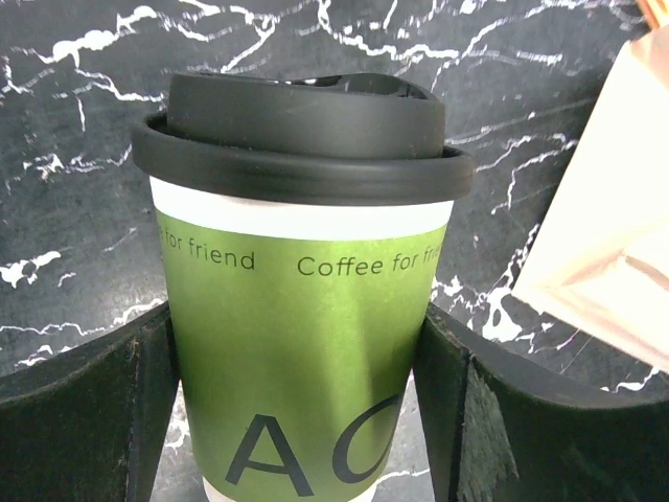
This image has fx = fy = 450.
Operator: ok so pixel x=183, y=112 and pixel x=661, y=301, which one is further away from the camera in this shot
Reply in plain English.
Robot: Pixel x=661, y=301, by depth.
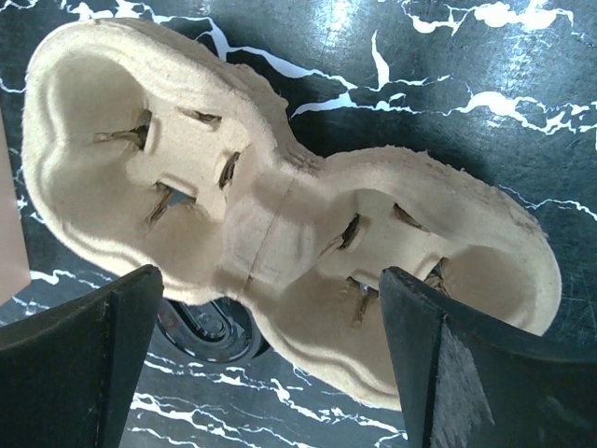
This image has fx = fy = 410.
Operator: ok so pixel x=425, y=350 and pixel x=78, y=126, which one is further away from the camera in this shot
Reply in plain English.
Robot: Pixel x=78, y=126, by depth.
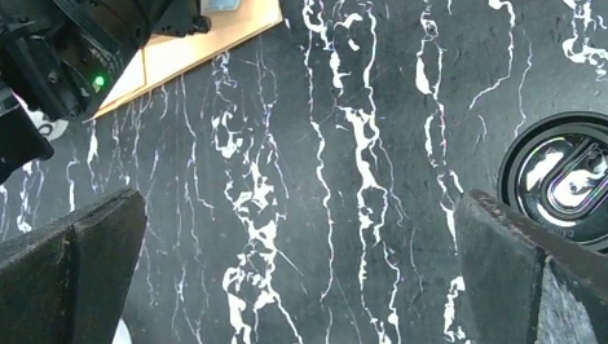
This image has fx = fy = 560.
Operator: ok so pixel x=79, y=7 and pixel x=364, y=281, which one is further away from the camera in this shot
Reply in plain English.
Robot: Pixel x=364, y=281, by depth.
